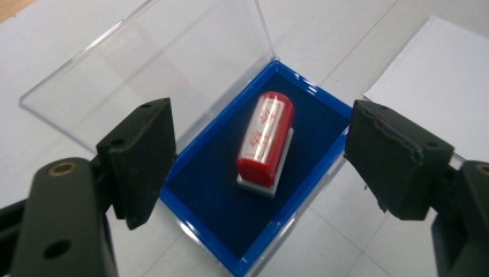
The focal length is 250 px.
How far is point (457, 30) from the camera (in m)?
0.208
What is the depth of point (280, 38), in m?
0.223
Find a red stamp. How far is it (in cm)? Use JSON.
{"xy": [265, 141], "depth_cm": 13.6}
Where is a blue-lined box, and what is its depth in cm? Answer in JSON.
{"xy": [208, 200], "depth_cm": 16.0}
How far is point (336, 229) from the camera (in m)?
0.161
